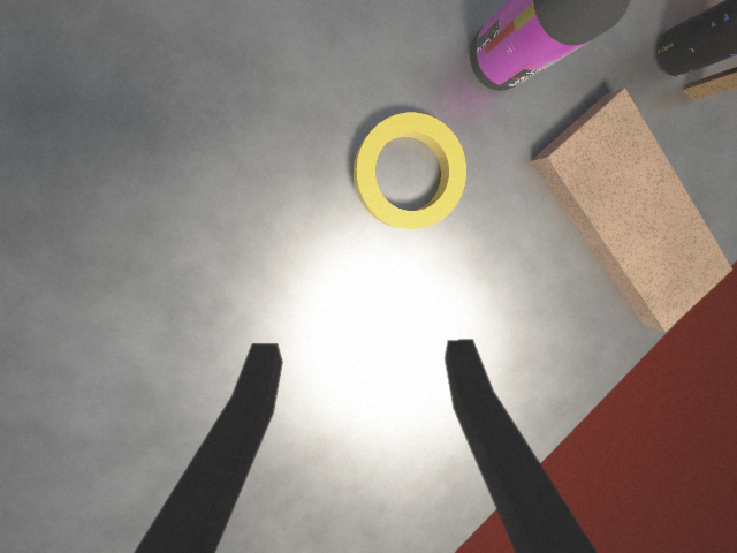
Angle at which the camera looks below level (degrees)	77°
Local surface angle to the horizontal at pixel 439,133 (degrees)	1°
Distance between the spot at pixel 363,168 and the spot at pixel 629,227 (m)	0.301 m
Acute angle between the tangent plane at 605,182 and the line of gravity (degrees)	90°
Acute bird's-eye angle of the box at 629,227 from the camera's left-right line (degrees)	49°
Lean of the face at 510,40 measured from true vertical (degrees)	0°
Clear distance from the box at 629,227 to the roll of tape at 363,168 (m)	0.086 m
